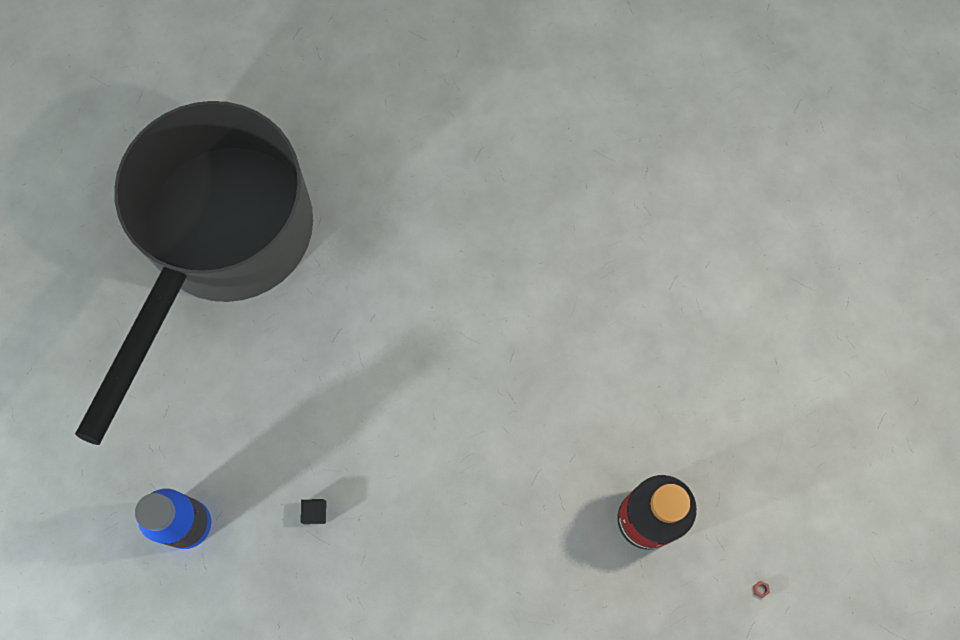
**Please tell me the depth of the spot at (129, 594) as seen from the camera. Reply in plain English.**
Maybe 99.5 cm.

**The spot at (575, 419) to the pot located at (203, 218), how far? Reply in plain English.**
Looks like 41.7 cm.

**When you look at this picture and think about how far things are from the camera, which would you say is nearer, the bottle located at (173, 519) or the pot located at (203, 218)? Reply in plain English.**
The bottle is closer to the camera.

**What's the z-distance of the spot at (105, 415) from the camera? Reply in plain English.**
About 91.9 cm from the camera.

